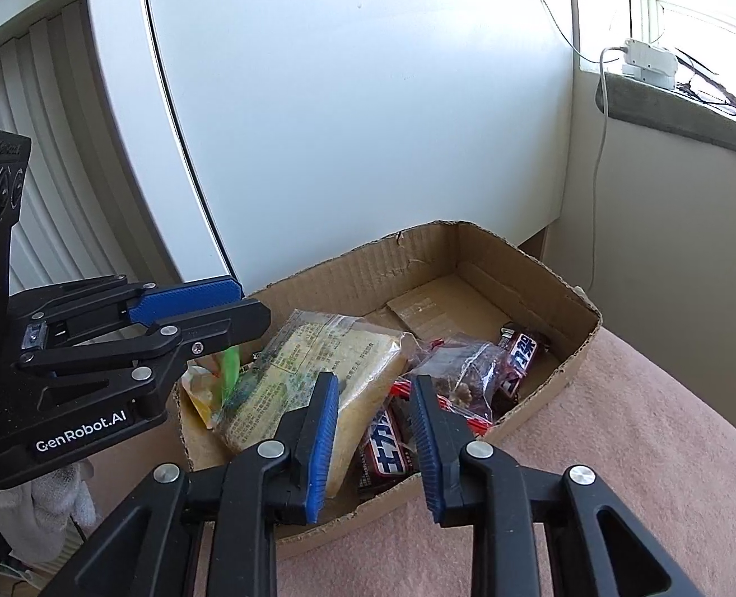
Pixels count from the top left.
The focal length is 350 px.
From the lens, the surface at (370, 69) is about 26 centimetres away.
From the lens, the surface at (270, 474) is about 7 centimetres away.
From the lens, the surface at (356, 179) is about 31 centimetres away.
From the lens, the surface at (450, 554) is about 15 centimetres away.
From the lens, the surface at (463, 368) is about 17 centimetres away.
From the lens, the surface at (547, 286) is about 23 centimetres away.
